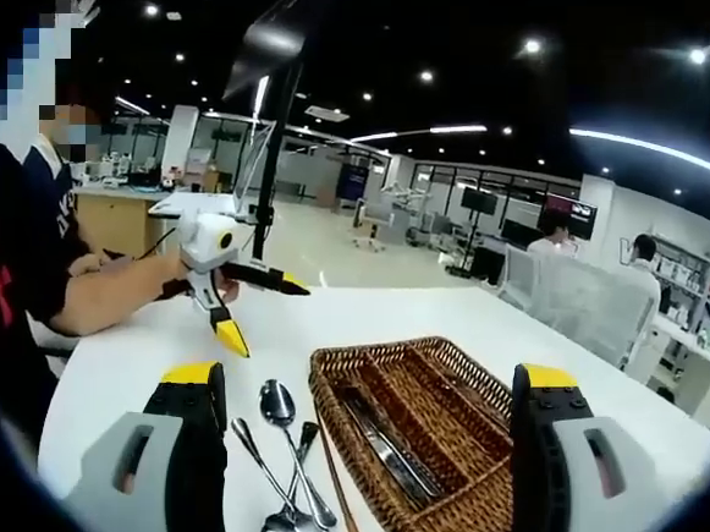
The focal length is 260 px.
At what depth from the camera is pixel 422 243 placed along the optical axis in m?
5.322

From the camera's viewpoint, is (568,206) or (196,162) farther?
(196,162)

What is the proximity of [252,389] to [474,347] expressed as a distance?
0.471 m

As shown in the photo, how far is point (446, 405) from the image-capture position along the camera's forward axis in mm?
315

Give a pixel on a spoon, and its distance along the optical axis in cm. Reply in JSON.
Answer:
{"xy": [278, 404], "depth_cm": 27.0}

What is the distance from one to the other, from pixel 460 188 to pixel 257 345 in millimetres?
5736

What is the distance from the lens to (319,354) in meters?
0.336

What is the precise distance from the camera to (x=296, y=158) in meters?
5.453

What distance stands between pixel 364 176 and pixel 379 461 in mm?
5829

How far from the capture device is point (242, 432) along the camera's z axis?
0.230 m

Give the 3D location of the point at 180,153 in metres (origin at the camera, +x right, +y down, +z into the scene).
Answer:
(-3.882, -2.384, 4.318)

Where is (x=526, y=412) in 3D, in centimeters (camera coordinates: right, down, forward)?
(5.9, 5.3, 6.5)

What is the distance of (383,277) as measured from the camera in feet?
10.661

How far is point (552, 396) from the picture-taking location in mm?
64

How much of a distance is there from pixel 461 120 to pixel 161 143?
628.7 cm

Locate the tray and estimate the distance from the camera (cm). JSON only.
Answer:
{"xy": [325, 398], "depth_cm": 27.8}

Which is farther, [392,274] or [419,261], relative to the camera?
[419,261]

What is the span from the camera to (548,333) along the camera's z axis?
0.654m

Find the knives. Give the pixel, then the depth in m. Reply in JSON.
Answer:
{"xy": [383, 447], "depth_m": 0.251}

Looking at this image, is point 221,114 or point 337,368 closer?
point 337,368

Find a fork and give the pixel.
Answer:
(281, 526)
